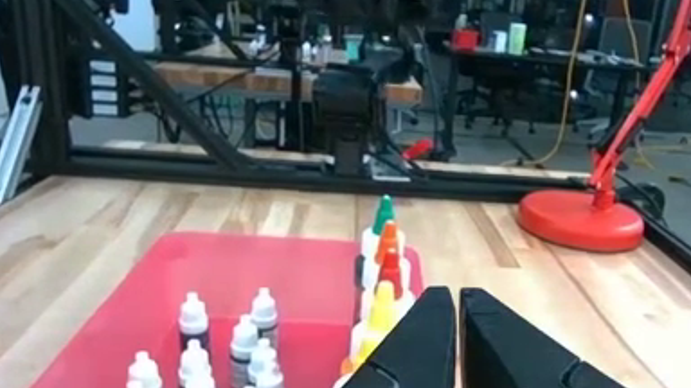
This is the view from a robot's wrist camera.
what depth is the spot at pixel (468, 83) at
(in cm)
396.5 cm
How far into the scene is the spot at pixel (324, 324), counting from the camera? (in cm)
45.1 cm
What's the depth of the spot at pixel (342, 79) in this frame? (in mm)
730 mm
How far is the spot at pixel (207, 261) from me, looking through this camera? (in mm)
446 mm
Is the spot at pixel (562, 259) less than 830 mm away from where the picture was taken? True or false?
true
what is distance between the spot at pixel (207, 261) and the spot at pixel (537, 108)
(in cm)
381.4 cm
